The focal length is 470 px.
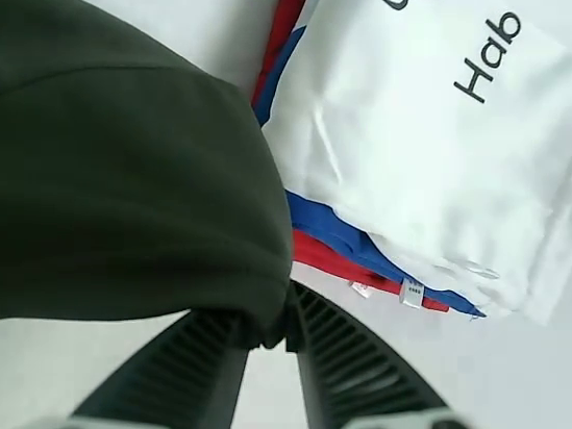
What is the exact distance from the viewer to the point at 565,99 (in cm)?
23.3

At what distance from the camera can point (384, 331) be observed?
0.265 metres

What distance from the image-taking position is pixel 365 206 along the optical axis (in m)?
0.181

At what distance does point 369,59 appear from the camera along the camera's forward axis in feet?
0.611

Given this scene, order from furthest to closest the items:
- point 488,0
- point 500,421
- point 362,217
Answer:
point 500,421 → point 488,0 → point 362,217

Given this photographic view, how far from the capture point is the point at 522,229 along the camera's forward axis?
0.214m

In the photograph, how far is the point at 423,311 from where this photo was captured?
276 mm

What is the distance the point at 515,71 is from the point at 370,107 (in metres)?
0.092

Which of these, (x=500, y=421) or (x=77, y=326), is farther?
(x=500, y=421)

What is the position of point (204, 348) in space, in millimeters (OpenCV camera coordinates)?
(-18, 29, 102)

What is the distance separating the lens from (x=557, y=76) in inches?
9.21

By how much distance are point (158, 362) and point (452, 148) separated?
6.40 inches

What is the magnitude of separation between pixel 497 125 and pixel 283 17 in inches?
4.51

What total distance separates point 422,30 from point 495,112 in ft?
0.179

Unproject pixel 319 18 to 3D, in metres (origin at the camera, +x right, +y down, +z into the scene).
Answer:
(0.014, -0.080, 0.193)

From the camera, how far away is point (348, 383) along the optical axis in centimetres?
9.0

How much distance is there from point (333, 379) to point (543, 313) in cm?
16.2

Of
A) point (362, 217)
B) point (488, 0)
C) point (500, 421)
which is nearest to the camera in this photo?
point (362, 217)

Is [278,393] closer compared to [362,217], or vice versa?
[362,217]

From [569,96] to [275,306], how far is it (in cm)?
20.0

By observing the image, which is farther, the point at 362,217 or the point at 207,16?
the point at 207,16

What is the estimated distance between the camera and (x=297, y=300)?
0.407 ft

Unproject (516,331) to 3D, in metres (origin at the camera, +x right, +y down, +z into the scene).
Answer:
(0.152, 0.078, 0.306)
